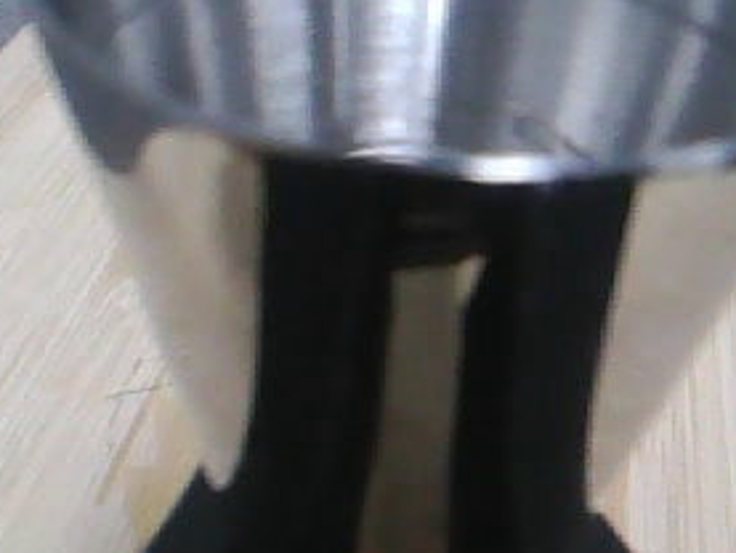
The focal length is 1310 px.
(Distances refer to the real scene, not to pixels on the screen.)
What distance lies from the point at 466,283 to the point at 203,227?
0.012m

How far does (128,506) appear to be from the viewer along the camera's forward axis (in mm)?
199

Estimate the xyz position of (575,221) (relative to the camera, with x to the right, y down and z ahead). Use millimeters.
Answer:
(9, -2, 55)

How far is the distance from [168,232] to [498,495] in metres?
0.022

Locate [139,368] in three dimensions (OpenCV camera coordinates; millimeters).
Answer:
(-38, 15, 223)

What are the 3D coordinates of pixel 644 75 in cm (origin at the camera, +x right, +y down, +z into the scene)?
(2.0, -1.4, 9.2)

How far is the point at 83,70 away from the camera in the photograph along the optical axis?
61mm

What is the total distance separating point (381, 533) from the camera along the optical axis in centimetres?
6.9

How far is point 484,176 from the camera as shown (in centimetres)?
5.2

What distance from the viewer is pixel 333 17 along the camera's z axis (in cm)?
9.5

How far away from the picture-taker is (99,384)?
22.0 cm

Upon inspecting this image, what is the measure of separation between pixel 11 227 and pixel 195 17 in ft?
0.573

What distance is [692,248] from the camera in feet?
0.198

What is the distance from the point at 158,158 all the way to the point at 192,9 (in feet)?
0.108

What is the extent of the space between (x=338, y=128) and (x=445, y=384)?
1.57 inches

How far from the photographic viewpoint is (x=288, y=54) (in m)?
0.094

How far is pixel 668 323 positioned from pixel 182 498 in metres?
0.039

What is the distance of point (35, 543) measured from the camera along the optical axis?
193 mm
